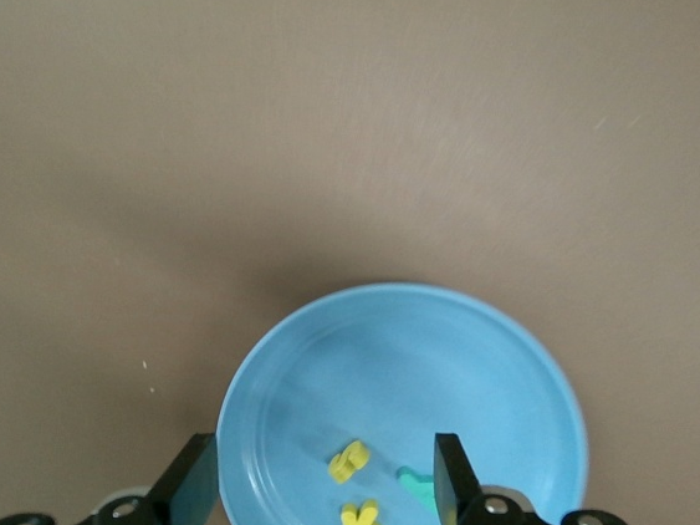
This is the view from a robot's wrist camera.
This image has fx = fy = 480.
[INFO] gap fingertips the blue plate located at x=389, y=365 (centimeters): 10.9
